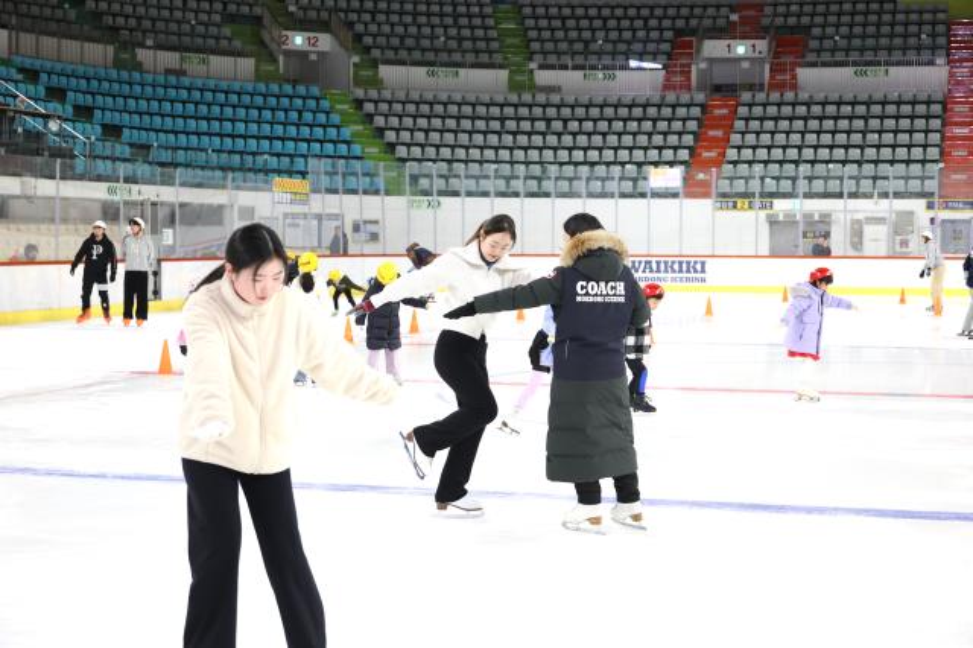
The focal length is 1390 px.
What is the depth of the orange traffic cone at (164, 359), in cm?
1392.2
